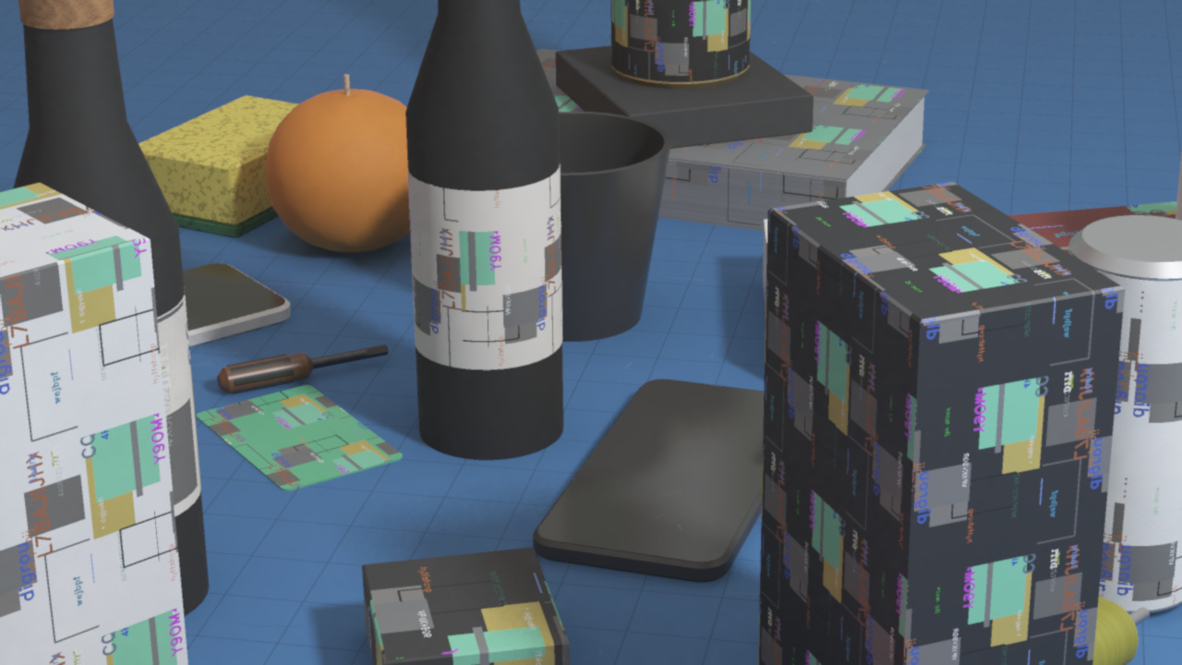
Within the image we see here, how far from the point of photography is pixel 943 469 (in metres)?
0.653

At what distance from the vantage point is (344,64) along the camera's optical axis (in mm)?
1458

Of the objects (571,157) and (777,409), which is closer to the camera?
(777,409)

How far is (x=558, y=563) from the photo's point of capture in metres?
0.861

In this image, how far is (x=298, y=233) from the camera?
1138mm

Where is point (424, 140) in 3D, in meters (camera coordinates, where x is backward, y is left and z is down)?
(-0.898, 0.064, -0.074)

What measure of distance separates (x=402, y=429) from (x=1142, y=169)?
0.492 metres

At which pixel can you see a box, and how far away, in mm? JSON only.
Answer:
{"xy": [463, 611], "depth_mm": 777}

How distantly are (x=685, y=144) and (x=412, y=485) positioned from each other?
34.0 centimetres

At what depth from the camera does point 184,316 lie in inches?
31.52

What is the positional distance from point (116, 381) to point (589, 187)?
1.166 ft

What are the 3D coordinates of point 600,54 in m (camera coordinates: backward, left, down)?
(-1.284, -0.005, -0.153)

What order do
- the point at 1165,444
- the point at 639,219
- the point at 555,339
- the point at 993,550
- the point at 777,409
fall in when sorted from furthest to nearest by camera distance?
the point at 639,219
the point at 555,339
the point at 1165,444
the point at 777,409
the point at 993,550

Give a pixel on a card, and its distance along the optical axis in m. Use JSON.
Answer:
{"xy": [298, 437], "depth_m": 0.961}

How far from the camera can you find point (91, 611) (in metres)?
0.712

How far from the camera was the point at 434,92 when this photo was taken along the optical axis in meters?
0.893

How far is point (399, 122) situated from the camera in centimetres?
112.8

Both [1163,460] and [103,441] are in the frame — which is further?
[1163,460]

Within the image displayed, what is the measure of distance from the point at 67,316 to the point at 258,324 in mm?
390
